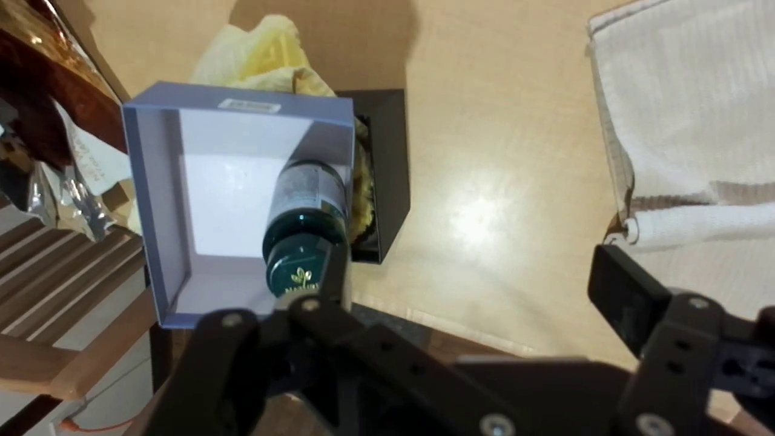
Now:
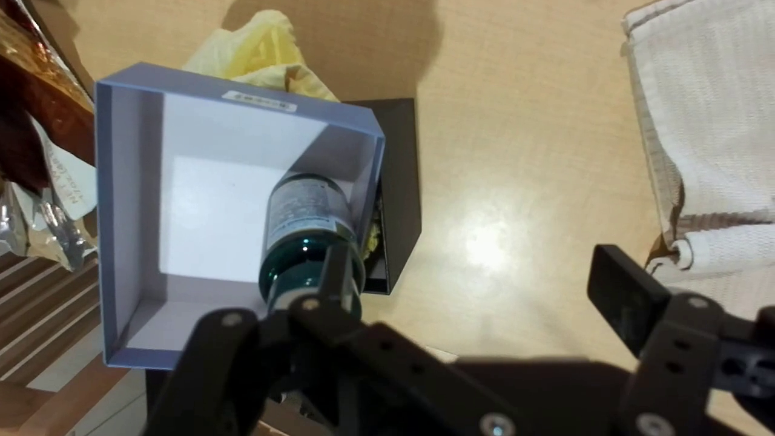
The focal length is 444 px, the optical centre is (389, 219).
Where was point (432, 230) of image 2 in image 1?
[419, 207]
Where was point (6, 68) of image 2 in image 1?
[32, 56]
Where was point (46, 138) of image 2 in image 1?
[70, 121]
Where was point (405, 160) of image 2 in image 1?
[395, 146]
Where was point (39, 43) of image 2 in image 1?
[60, 32]
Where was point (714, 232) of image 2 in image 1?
[658, 212]
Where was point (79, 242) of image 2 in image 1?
[100, 216]
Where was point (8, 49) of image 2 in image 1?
[33, 39]
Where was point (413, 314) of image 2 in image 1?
[402, 281]
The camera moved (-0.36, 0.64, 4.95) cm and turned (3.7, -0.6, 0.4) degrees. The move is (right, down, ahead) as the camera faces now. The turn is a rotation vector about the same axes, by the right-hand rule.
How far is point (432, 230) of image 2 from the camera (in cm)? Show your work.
Match in image 1: (419, 207)
Lens distortion: small
Without the rotation = (419, 207) rotated by (-3.7, 0.6, -0.4) degrees = (424, 235)
Shift in x = 424 - 432 = -8 px, too small to triangulate
Estimated depth ≈ 39.7 cm
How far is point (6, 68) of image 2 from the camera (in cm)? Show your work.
Match in image 1: (32, 56)
Lens distortion: small
Without the rotation = (32, 56) rotated by (-3.7, 0.6, -0.4) degrees = (46, 91)
Shift in x = 46 - 6 = 40 px
Pixels from centre = 46 - 389 = -343 px
Depth = (focal length × move right - pixels from centre × move ahead) / shift = (444 × (-0.36) - (-343) × 4.95) / 40 = (-159.84 - (-1697.85)) / 40 = 1538.01 / 40 = 38.5 cm
